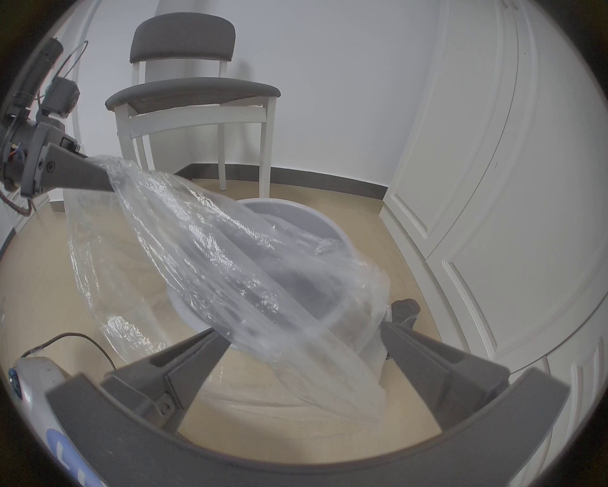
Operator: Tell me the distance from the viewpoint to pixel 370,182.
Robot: 89.4 cm
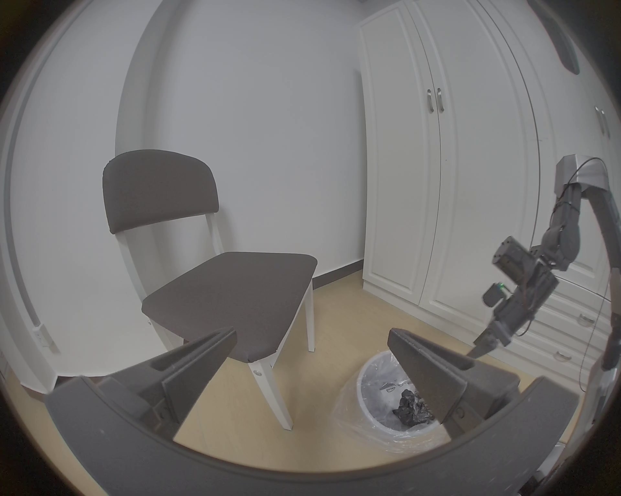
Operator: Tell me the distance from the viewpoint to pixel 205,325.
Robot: 24.0 cm
